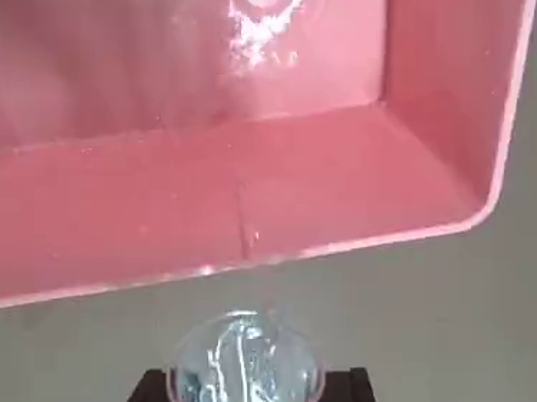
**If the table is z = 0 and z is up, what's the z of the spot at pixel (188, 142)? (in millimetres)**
16 millimetres

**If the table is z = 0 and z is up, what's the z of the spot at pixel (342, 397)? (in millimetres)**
186 millimetres

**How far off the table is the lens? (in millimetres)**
264 millimetres

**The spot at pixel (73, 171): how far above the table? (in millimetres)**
27 millimetres

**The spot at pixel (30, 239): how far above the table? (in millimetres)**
73 millimetres

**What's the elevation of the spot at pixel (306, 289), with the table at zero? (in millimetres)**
0 millimetres

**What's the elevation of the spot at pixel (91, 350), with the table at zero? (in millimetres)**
0 millimetres

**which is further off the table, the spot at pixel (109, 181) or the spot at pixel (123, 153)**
The spot at pixel (109, 181)

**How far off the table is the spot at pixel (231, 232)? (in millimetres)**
89 millimetres

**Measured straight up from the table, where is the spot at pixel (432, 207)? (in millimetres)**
95 millimetres

